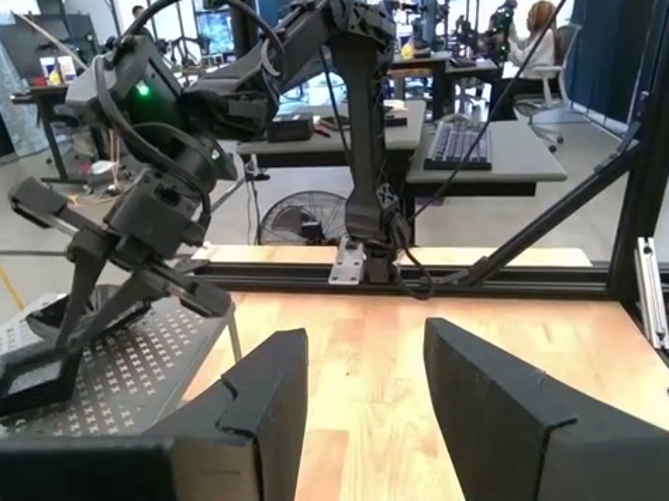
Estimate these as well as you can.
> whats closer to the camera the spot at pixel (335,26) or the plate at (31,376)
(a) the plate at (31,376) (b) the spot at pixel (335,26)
a
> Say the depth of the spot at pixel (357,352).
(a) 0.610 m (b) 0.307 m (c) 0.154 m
a
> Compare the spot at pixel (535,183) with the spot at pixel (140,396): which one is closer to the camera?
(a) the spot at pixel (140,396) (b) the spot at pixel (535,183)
a
